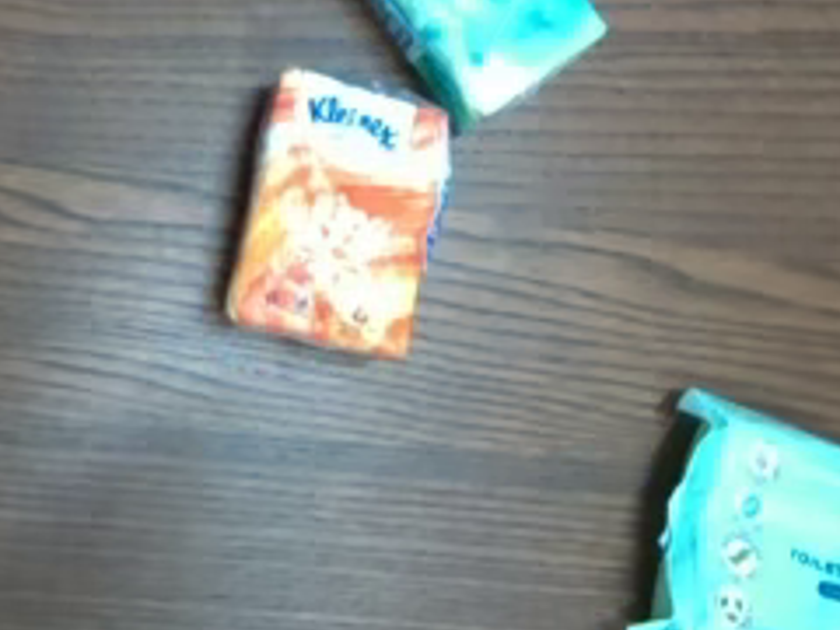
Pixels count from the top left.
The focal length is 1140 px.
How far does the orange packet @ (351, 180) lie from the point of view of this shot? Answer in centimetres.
31.8

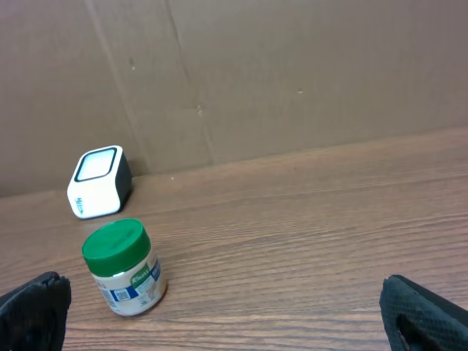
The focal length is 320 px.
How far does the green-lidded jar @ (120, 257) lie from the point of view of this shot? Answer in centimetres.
30.3

